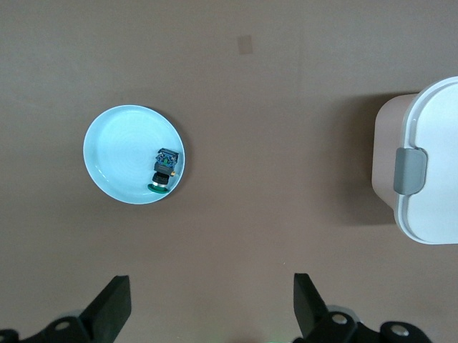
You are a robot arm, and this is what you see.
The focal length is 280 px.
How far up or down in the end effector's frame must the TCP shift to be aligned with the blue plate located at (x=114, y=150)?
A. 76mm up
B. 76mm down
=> A.
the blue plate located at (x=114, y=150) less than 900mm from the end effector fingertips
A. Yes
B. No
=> A.
